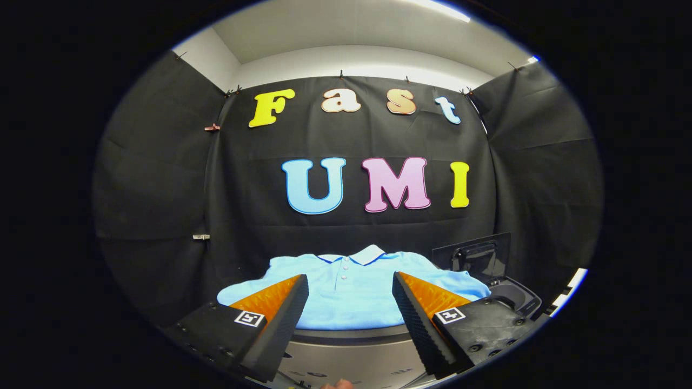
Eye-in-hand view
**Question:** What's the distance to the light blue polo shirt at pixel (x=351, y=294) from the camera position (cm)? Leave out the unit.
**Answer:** 29.4

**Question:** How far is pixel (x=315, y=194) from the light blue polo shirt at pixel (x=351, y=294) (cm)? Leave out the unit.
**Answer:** 75.9

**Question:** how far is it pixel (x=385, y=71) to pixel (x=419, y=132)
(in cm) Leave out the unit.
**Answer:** 74.4

